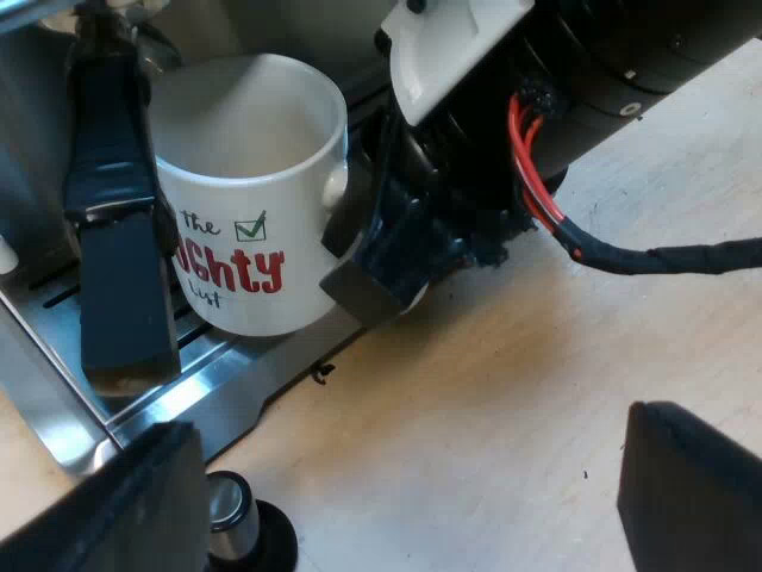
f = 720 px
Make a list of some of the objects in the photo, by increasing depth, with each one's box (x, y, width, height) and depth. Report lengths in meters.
1. black portafilter: [64, 17, 116, 377]; 0.192 m
2. silver espresso machine: [0, 0, 395, 475]; 0.333 m

